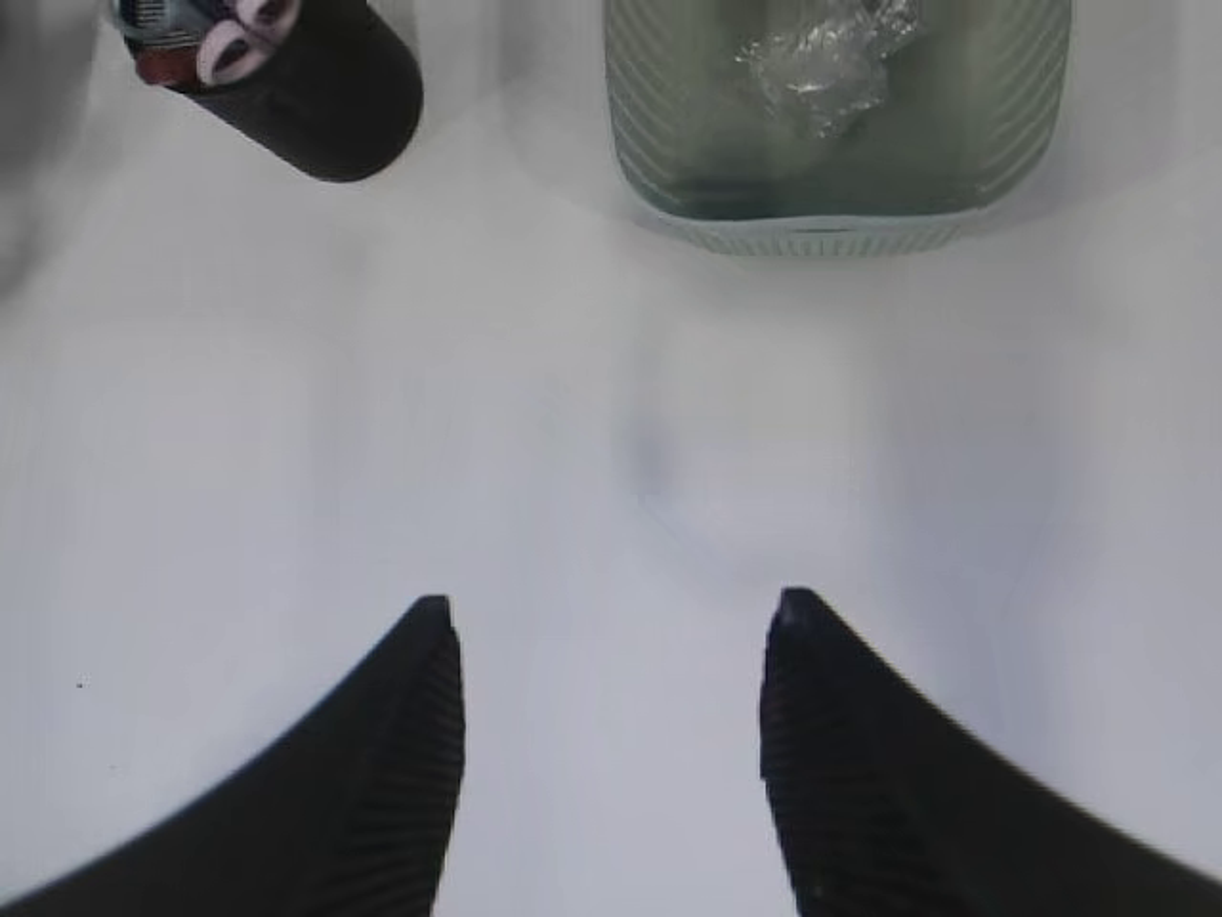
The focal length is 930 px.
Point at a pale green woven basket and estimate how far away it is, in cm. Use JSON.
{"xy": [965, 128], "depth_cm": 38.9}
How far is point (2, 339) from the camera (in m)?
0.493
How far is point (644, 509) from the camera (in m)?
0.410
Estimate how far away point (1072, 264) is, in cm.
38.0
